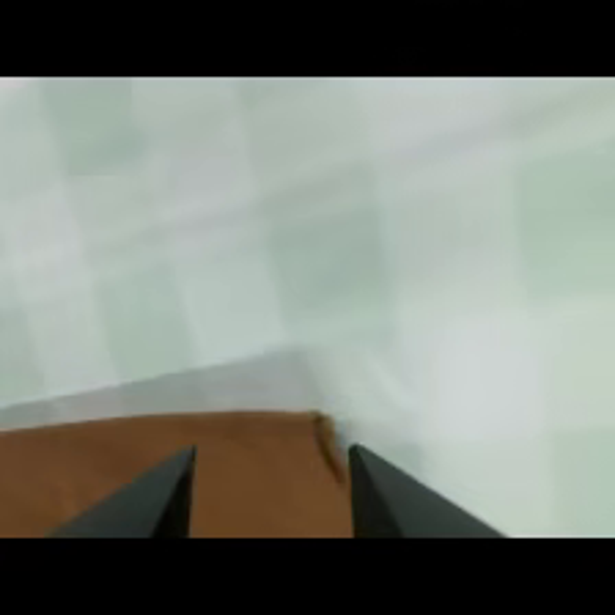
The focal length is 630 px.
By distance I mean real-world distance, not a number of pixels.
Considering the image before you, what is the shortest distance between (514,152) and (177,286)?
0.412 feet

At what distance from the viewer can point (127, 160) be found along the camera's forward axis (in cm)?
23.5

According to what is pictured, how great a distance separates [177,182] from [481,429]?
0.450 ft

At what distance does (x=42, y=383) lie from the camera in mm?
280

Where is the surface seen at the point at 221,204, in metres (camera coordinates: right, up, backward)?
(-0.016, 0.049, -0.225)

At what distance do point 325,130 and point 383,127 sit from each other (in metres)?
0.019

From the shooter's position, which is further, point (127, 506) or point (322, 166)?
point (322, 166)

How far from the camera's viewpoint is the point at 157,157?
0.230 m

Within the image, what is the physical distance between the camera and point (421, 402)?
8.48 inches

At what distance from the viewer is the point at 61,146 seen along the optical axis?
0.246 meters

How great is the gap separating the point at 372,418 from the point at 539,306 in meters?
0.067

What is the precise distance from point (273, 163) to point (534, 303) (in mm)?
96

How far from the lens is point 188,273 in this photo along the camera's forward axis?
0.238m

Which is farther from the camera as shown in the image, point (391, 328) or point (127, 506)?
point (391, 328)

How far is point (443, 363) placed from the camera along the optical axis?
21.0 cm

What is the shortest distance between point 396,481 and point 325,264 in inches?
3.23

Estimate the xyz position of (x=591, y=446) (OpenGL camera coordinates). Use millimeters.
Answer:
(100, -32, -194)

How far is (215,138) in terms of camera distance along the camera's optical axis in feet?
0.720

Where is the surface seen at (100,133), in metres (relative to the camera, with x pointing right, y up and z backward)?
(-0.063, 0.079, -0.237)

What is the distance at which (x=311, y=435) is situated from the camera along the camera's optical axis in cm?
23.2
